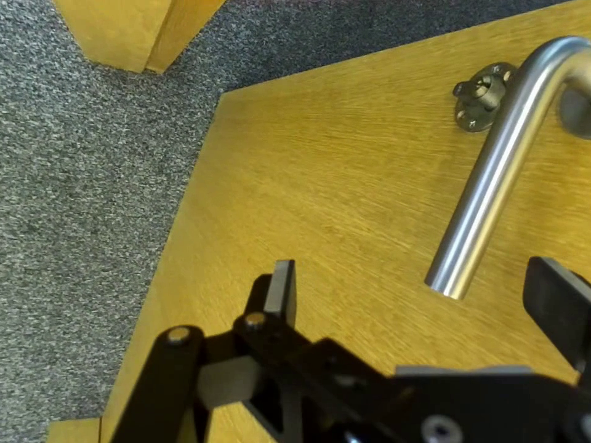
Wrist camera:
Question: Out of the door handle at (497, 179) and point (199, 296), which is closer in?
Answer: The door handle at (497, 179)

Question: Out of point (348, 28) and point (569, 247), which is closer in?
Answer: Point (569, 247)

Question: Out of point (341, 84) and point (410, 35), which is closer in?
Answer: Point (341, 84)

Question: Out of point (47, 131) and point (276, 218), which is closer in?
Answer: Point (276, 218)

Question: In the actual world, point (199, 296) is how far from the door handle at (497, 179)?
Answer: Approximately 604 mm

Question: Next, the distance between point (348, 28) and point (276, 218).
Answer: Approximately 877 mm

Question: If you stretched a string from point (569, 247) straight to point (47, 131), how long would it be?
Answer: Approximately 1070 mm

